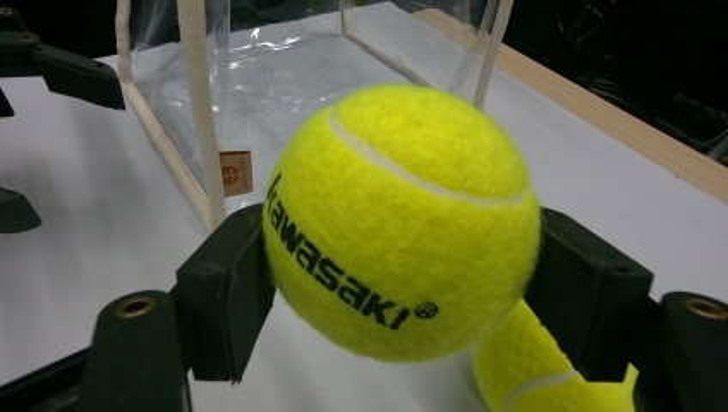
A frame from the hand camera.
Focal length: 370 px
Does the camera see the spot at (x=541, y=40) at a greater distance than the spot at (x=594, y=390)?
A) Yes B) No
A
Let me know how far beyond the held ball seen at (x=550, y=378) the spot at (x=26, y=122) sits along the viewing direction.
A) 15.5 centimetres B) 28.8 centimetres C) 8.3 centimetres D) 4.5 centimetres
A
Estimate how far the held ball seen at (x=550, y=378) lies from the spot at (x=26, y=122) in the physical scene.
A) 22.7 centimetres B) 39.4 centimetres
B
Depth to the spot at (x=603, y=78), please.
A) 85.3 centimetres B) 42.1 centimetres C) 172.9 centimetres D) 20.8 centimetres
C
Distance from camera to the spot at (x=79, y=301): does it exceed 30 centimetres?
A) Yes B) No
B
